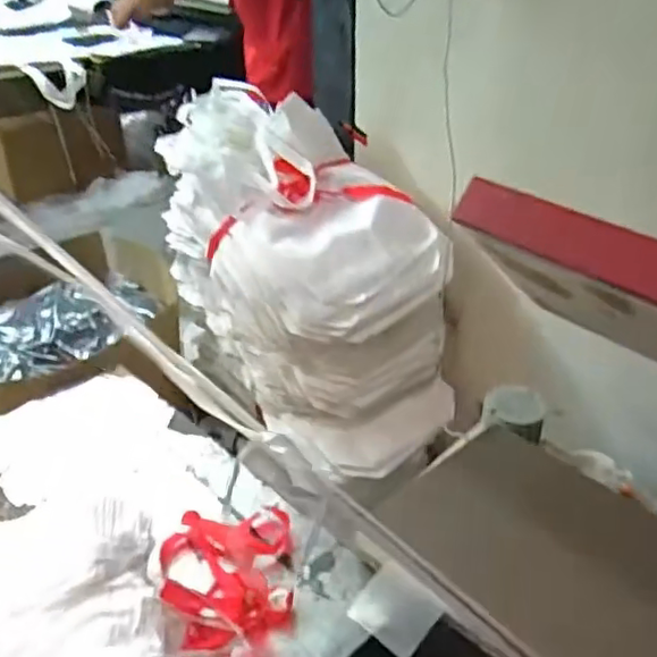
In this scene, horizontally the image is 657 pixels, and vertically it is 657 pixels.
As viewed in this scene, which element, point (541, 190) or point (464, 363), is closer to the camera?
point (541, 190)

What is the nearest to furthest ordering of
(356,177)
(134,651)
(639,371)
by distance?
1. (134,651)
2. (639,371)
3. (356,177)

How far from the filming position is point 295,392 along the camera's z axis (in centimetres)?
132.9

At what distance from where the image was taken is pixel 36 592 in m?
0.767

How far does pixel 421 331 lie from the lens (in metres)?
1.339

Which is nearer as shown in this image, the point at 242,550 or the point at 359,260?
the point at 242,550

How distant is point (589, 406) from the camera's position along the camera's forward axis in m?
1.263

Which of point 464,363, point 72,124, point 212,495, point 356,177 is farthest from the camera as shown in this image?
point 72,124

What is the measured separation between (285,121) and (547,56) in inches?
19.50

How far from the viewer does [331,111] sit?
1427 mm

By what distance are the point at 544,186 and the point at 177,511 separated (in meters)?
0.789

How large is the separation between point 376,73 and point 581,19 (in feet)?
1.307

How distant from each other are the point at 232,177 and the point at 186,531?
646 millimetres

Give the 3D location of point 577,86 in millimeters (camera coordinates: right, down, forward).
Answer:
(397, -386, 1092)

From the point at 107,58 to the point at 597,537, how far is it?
7.124 ft

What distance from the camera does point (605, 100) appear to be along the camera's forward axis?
3.516 feet

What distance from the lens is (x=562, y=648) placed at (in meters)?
0.909

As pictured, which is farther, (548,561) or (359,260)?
(359,260)

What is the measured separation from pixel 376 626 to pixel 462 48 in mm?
891

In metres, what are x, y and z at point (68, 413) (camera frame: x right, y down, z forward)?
(-0.456, 0.150, 1.213)

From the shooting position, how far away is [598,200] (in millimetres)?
1097

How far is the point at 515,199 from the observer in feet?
2.183

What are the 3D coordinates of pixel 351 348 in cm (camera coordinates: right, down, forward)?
(4.3, 3.9, 129.8)
